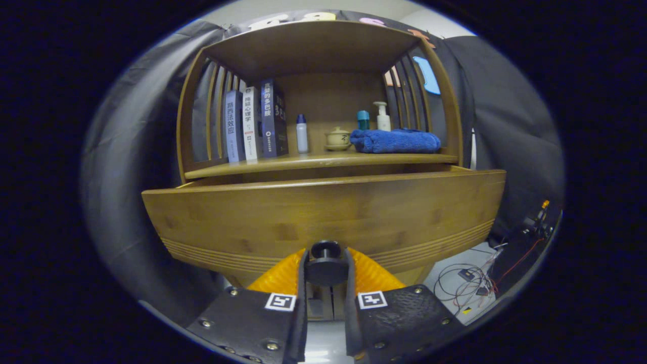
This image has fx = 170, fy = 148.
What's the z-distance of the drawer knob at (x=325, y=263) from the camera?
About 11 cm.
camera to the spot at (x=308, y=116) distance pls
About 53 cm.
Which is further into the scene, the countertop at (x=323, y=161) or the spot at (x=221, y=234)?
The countertop at (x=323, y=161).
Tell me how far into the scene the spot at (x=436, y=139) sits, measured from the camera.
About 28 cm.
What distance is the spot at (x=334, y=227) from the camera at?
About 14 cm.
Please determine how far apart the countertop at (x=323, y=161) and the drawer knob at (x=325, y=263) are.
About 16 cm.
